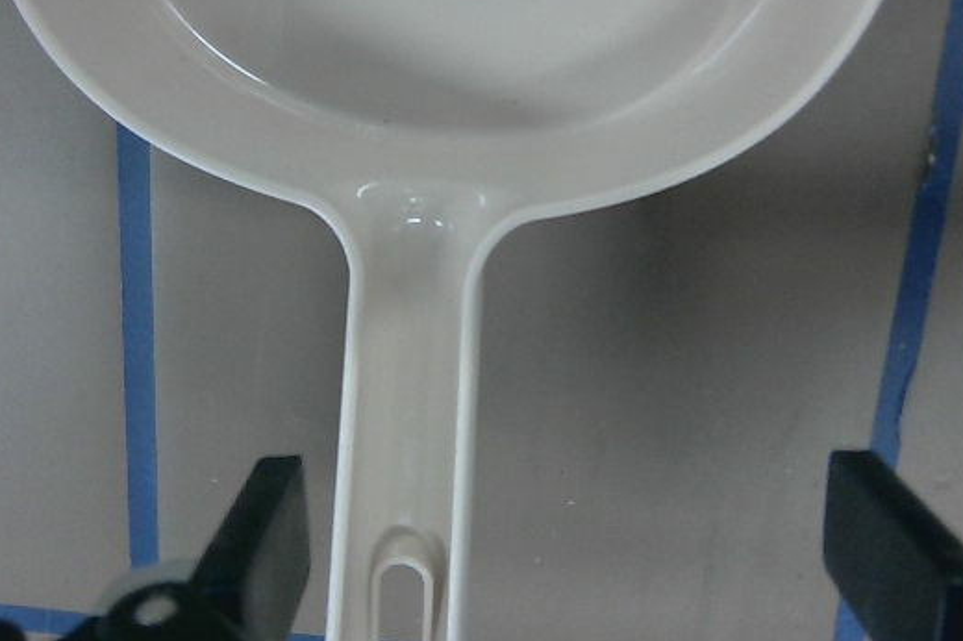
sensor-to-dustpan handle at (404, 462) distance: 7.8 inches.
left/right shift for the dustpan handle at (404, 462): Left by 1.4 inches.
